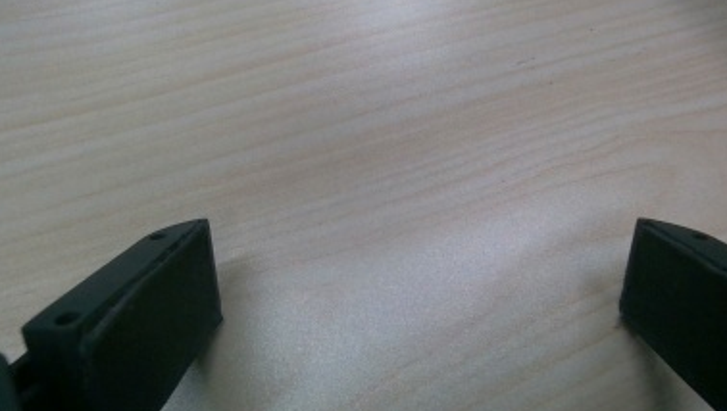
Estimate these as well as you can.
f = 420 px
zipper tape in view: False.
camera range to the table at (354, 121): 5.2 inches.
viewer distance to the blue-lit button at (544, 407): No blue-lit button visible.
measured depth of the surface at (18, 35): 6.0 inches.
